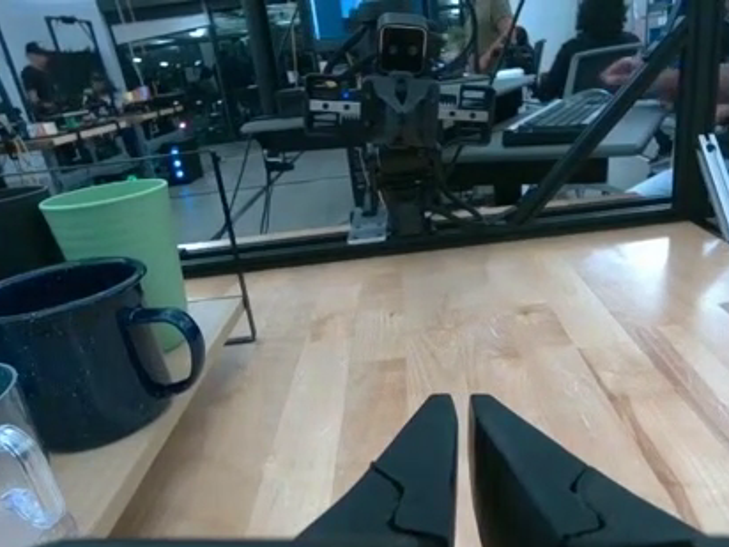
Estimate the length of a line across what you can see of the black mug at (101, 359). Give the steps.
Physical span ≈ 12.2 cm
Edges: (39, 270), (147, 424)
Span in pixels = sqrt((147 - 39)^2 + (424 - 270)^2) = 188 px
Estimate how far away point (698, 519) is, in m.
0.290
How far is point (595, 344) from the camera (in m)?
0.469
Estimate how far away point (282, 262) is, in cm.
75.1
